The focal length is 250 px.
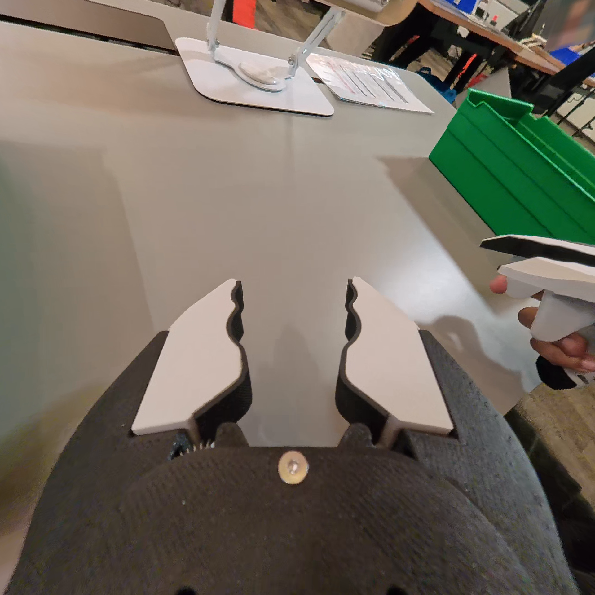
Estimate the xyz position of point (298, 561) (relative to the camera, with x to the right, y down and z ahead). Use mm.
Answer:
(0, 41, 39)

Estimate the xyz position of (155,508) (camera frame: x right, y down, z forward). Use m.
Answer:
(-0.025, 0.038, 0.045)

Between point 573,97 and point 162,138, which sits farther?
point 573,97

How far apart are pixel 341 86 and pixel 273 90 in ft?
0.620

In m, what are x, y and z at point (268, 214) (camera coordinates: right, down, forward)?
(-0.030, -0.088, 0.263)

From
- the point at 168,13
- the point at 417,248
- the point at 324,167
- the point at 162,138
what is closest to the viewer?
the point at 162,138

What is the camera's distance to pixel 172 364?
77mm

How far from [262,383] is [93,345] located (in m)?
0.110

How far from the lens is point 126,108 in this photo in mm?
273

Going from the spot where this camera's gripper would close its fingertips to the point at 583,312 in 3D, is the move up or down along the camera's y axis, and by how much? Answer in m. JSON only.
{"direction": "down", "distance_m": 0.020}

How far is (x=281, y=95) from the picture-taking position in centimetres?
39.3

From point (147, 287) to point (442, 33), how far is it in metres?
2.693

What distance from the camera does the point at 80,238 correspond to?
0.616 ft

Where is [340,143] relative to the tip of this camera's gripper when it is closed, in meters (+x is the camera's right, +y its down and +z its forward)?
(0.067, -0.227, 0.240)

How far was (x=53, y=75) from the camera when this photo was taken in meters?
0.263

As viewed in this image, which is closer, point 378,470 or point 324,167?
point 378,470

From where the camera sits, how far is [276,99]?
382 millimetres

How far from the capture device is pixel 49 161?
0.693ft

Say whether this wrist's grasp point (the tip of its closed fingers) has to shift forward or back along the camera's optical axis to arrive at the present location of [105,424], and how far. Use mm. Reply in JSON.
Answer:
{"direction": "back", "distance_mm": 82}

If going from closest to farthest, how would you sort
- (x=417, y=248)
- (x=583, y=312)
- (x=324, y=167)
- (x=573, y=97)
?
(x=583, y=312)
(x=417, y=248)
(x=324, y=167)
(x=573, y=97)

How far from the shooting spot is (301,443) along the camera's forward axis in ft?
0.548

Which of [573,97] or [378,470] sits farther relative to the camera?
[573,97]

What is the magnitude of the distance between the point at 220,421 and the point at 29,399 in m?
0.144

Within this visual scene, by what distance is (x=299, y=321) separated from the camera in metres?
0.212

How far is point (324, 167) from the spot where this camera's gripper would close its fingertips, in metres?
0.259

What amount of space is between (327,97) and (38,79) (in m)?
0.402

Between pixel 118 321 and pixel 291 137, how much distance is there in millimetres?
321
